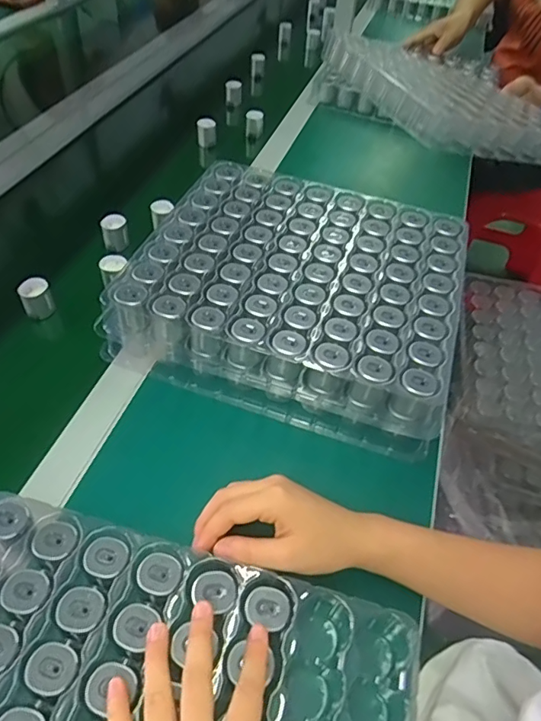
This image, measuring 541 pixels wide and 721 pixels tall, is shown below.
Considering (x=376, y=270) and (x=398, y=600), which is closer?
(x=398, y=600)

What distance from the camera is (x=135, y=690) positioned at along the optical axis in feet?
1.014

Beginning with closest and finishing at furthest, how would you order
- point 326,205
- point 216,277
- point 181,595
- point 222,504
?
point 181,595 → point 222,504 → point 216,277 → point 326,205

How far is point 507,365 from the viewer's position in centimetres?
77.4

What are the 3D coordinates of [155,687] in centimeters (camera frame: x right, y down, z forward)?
(-6.7, 19.1, 29.7)

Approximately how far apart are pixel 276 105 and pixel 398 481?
1018mm

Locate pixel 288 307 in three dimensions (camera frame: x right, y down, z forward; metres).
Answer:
(0.017, -0.051, 0.493)

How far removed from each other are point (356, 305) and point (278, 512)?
22.9 cm

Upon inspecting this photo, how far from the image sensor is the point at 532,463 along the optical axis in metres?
0.735

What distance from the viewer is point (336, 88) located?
0.985 m

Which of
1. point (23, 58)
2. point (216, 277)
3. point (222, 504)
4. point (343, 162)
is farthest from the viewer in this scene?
point (23, 58)

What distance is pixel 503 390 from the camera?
74.0 centimetres

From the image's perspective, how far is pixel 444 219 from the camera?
0.616 meters

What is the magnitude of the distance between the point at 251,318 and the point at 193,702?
0.990 ft

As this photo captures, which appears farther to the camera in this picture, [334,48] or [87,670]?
[334,48]

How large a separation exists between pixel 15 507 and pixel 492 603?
35.4cm

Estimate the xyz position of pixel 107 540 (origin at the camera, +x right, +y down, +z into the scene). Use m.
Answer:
(-0.117, 0.130, 0.367)

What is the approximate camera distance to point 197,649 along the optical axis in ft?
1.021

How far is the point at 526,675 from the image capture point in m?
0.452

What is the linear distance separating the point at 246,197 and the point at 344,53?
0.314 meters

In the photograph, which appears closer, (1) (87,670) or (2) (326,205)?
(1) (87,670)

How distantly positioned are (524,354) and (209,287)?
1.773ft

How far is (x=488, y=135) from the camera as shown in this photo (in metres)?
0.651
